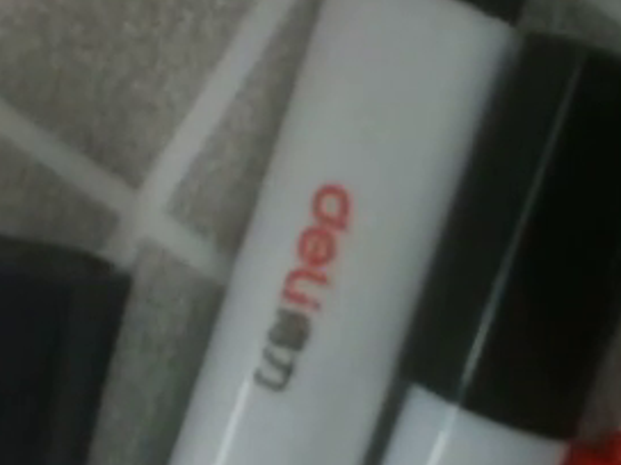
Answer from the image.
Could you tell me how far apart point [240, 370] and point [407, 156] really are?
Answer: 23 millimetres
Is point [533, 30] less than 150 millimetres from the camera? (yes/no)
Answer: yes
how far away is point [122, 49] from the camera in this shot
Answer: 124 millimetres
